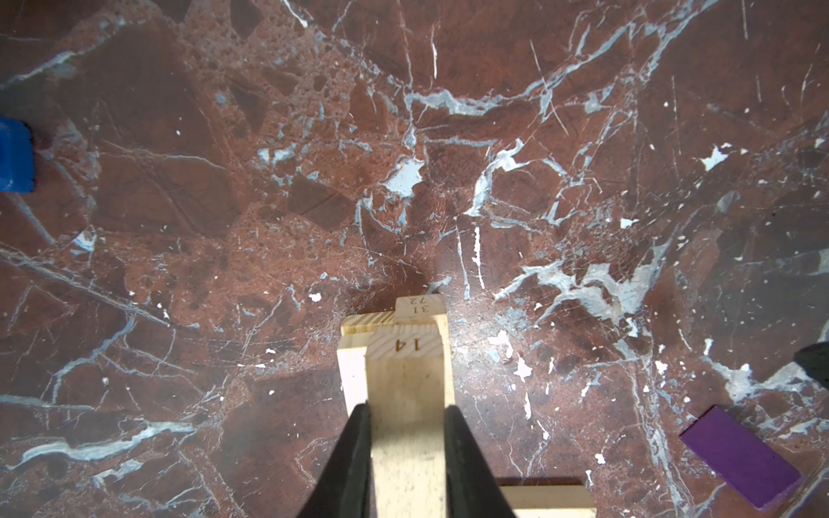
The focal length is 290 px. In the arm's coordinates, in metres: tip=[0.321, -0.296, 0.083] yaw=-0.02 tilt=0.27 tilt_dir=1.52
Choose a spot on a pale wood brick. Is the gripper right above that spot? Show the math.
Pale wood brick: at (405, 373)
Where the gripper would land: (410, 426)
Offset right in the picture ≈ -0.001 m
Offset up in the picture ≈ 0.024 m
Picture right, in the arm's axes = (cos(yaw), sin(yaw)) = (cos(-0.02), sin(-0.02)) = (1.000, -0.020)
Picture up, in the arm's axes = (-sin(yaw), cos(yaw)) = (0.020, 1.000)
Move = offset right · picture right + offset up · picture up = -0.001 · (1.000, -0.020) + 0.024 · (0.020, 1.000) = (-0.001, 0.024) m
New position = tip + move = (0.321, -0.296) + (-0.001, 0.024) = (0.320, -0.272) m
Distance to move = √((-0.001)² + 0.024²) = 0.024 m
Lined up (within 0.02 m)? 0.024 ≥ 0.02, so no
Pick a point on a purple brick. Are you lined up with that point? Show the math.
Purple brick: at (739, 456)
Where the gripper would land: (410, 426)
Offset right in the picture ≈ 0.192 m
Offset up in the picture ≈ -0.069 m
Picture right, in the arm's axes = (cos(yaw), sin(yaw)) = (cos(-0.02), sin(-0.02)) = (1.000, -0.020)
Picture up, in the arm's axes = (-sin(yaw), cos(yaw)) = (0.020, 1.000)
Move = offset right · picture right + offset up · picture up = 0.192 · (1.000, -0.020) + (-0.069) · (0.020, 1.000) = (0.191, -0.073) m
New position = tip + move = (0.321, -0.296) + (0.191, -0.073) = (0.512, -0.369) m
Distance to move = √(0.191² + (-0.073)²) = 0.204 m
Lined up (within 0.02 m)? 0.204 ≥ 0.02, so no
